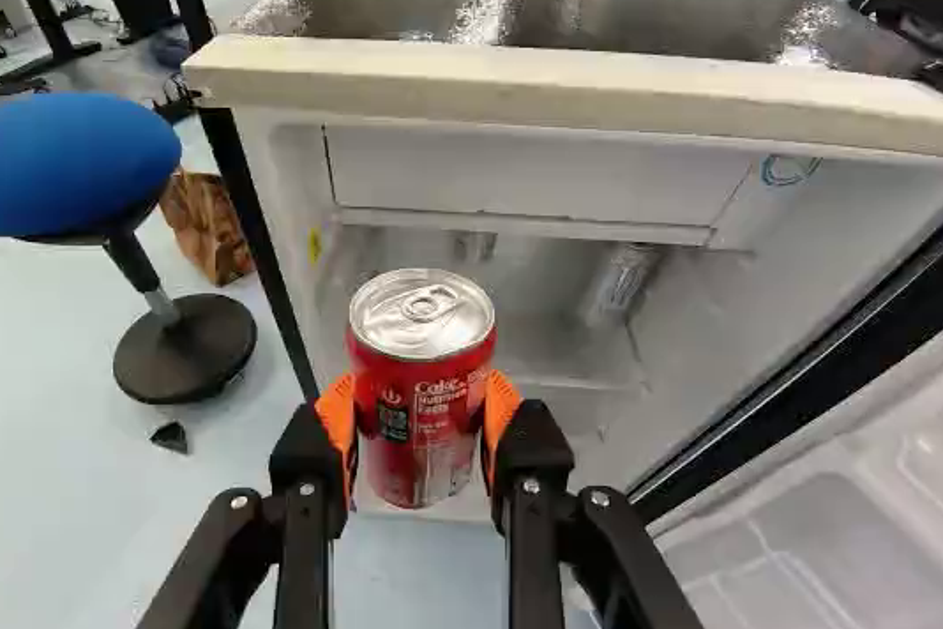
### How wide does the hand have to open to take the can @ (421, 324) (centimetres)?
about 4.7 cm

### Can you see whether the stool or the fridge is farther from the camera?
the stool

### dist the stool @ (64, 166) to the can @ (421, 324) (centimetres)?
about 65.1 cm

